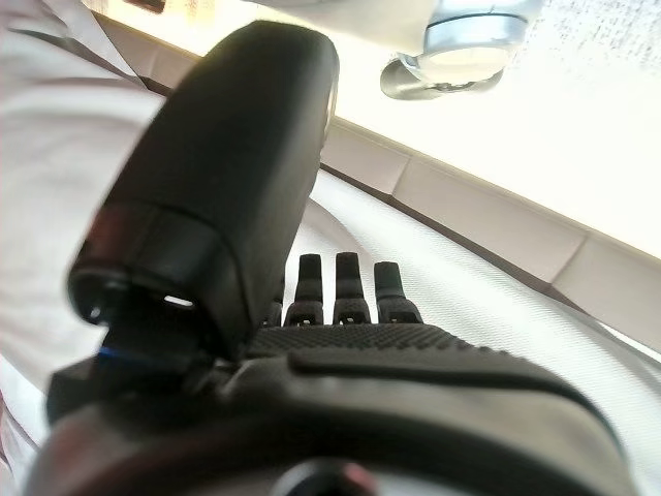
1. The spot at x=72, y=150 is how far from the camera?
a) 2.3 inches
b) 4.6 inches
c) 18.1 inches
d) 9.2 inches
c)
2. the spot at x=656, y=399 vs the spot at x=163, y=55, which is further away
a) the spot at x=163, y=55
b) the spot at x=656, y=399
a)
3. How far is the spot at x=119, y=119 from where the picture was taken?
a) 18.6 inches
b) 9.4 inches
a)
